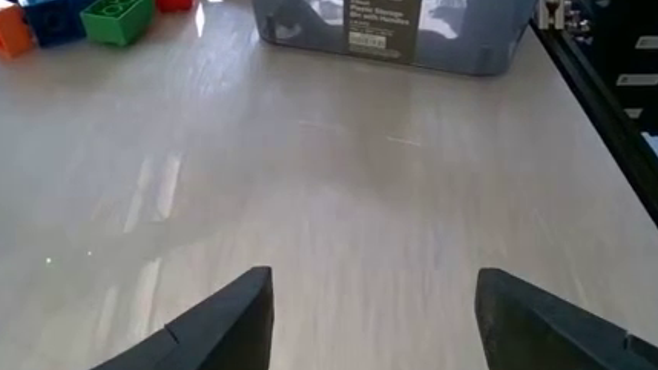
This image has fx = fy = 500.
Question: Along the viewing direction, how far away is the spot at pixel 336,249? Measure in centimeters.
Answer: The depth is 22.7 centimeters.

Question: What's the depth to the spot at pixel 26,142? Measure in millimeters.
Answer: It's 279 millimeters away.

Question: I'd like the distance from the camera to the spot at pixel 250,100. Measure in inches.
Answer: Somewhere near 12.1 inches.

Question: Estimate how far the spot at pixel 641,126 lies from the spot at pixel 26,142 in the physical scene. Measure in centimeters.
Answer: I'd say 59.1 centimeters.

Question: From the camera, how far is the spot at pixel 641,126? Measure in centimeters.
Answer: 55.9 centimeters or so.

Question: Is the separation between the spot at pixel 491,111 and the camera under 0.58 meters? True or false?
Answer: True.

